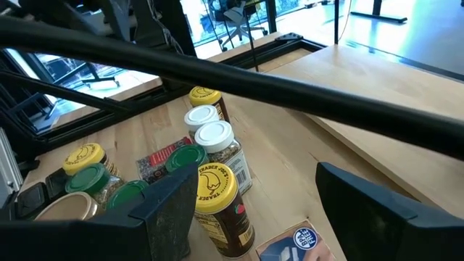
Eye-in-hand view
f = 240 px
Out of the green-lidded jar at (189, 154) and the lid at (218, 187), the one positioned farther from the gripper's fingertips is the green-lidded jar.
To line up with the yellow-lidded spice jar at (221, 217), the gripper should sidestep left.
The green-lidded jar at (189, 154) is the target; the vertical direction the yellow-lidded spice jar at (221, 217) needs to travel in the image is up.
